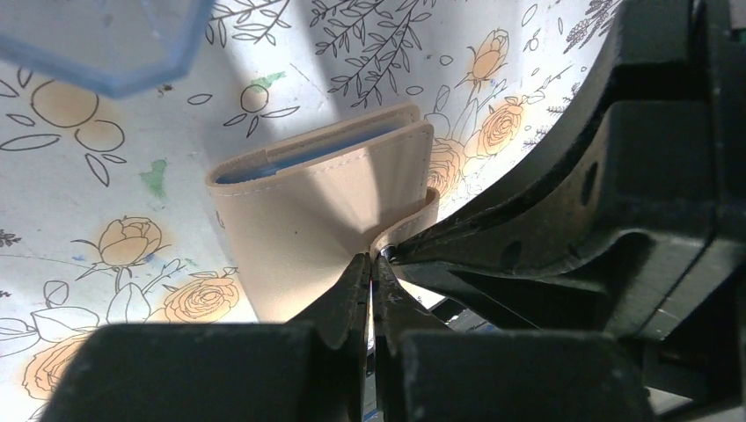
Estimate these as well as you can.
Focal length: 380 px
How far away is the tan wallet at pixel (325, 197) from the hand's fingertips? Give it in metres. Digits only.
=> 0.039
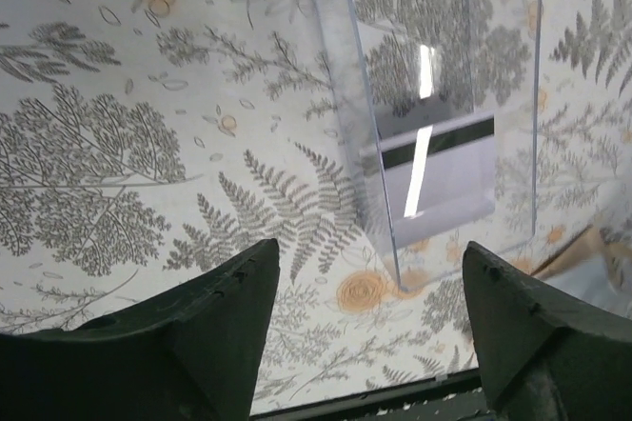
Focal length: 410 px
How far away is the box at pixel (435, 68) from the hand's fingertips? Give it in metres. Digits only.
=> 0.149
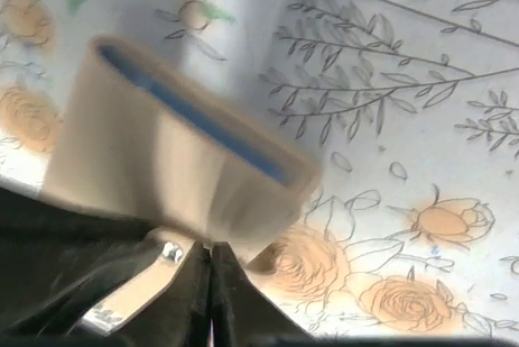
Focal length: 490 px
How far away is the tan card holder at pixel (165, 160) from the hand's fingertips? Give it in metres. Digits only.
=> 0.032
